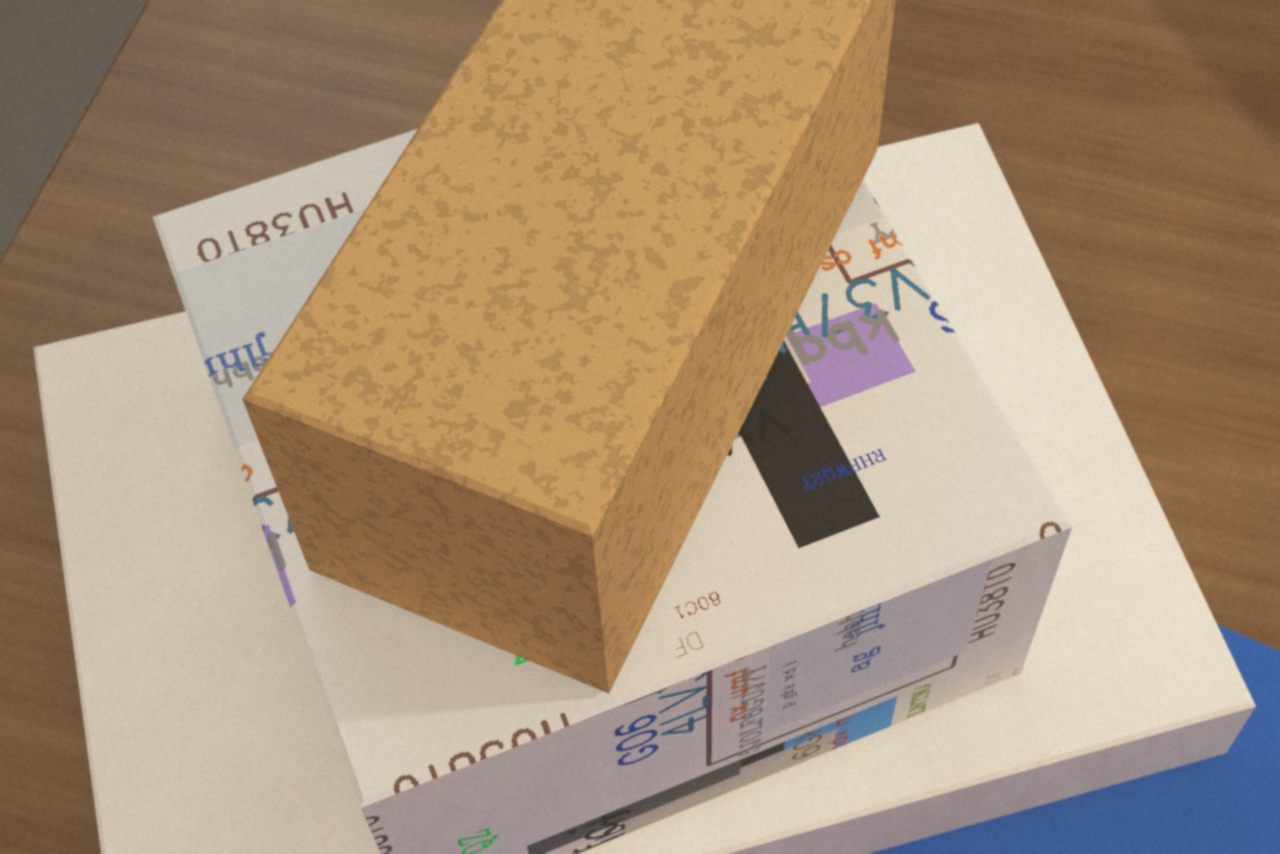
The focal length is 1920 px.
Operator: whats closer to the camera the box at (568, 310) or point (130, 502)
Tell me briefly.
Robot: The box at (568, 310) is nearer the lens.
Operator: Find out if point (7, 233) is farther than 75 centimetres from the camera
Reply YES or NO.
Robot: YES
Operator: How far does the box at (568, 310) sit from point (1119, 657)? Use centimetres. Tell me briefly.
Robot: I'd say 12.9 centimetres.
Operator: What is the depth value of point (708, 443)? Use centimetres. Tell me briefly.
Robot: 25.8 centimetres.
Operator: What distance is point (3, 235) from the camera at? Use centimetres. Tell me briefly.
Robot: That's 153.2 centimetres.
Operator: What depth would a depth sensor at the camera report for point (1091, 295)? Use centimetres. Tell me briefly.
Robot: Maybe 37.9 centimetres.
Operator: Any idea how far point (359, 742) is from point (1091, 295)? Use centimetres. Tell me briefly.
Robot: I'd say 19.0 centimetres.
